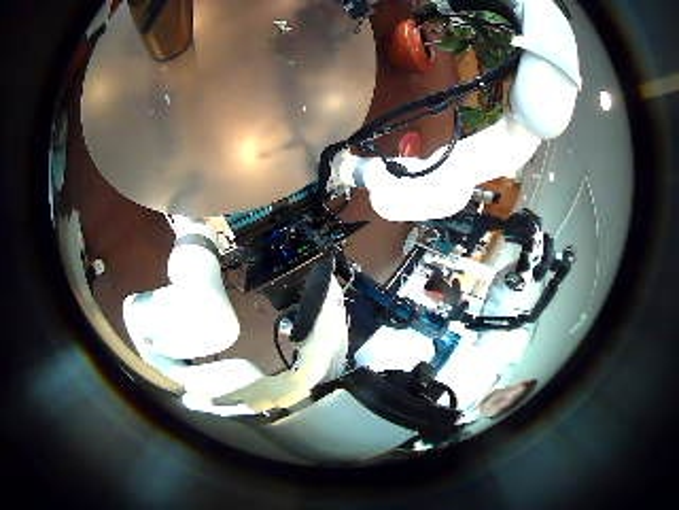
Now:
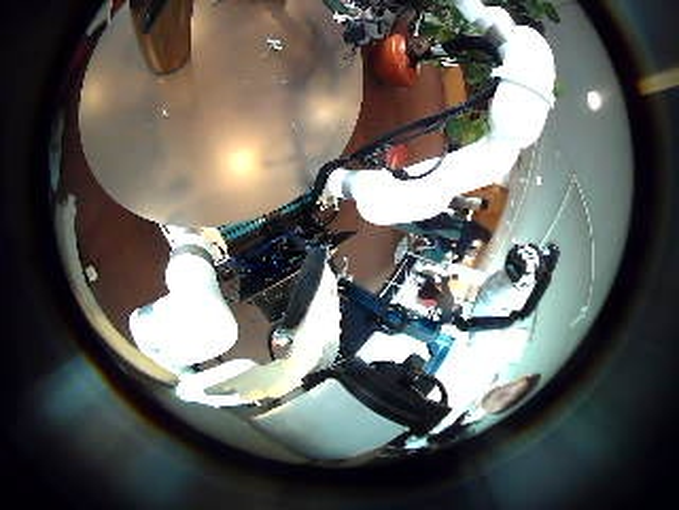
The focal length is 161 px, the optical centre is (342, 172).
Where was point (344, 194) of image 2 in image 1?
[356, 183]
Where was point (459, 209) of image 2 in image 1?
[472, 201]
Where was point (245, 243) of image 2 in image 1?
[252, 231]
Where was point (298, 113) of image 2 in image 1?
[306, 97]
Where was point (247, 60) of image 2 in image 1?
[251, 42]
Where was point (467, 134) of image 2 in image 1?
[483, 124]
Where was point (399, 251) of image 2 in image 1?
[409, 242]
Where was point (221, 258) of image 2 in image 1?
[228, 247]
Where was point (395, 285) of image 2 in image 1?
[403, 276]
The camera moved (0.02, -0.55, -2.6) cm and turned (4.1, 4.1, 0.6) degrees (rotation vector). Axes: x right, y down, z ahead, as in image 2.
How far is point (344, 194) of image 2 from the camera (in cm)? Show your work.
In image 1: (356, 183)
Lens distortion: small
With the camera's turn undone = (356, 183) rotated by (-4.1, -4.1, -0.6) degrees = (345, 195)
Disparity in x = 345 - 344 = 1 px, too small to triangulate
Depth by eye ≈ 47.9 cm
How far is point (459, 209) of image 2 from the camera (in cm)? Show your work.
In image 1: (472, 201)
Lens distortion: too large to triangulate
Depth by eye ≈ 646.6 cm
